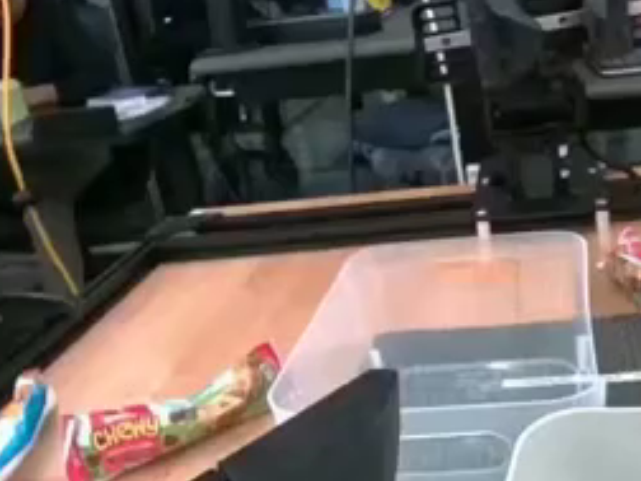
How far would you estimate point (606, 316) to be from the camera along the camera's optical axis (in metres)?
0.542

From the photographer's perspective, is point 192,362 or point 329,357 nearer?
point 329,357

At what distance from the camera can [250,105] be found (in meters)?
1.260

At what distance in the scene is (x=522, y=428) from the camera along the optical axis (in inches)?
12.07

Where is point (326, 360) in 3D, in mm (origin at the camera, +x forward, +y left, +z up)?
(424, -5, -61)

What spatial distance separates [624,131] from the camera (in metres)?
1.038

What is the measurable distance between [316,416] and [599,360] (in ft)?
1.437

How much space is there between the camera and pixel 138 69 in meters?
3.138

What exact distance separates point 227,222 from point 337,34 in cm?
43.9

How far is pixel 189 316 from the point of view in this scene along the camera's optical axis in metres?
0.684

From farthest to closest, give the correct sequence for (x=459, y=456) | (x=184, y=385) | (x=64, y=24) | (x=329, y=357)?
(x=64, y=24) → (x=184, y=385) → (x=329, y=357) → (x=459, y=456)

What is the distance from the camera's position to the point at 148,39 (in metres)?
3.205

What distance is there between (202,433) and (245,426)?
0.025 m

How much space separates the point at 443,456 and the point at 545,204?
0.458m

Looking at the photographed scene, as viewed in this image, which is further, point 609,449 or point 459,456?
point 459,456

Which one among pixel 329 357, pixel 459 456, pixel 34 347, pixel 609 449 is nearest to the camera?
pixel 609 449

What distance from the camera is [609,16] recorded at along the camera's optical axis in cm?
50.3

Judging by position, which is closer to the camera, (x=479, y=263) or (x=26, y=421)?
(x=26, y=421)

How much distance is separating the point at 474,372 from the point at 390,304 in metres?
0.082

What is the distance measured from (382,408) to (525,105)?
0.639 metres

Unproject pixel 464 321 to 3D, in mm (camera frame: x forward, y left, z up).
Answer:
(564, -100, -57)

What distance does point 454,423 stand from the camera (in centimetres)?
31.2

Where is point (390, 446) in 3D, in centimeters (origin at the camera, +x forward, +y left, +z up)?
(8.9, -0.8, -2.2)
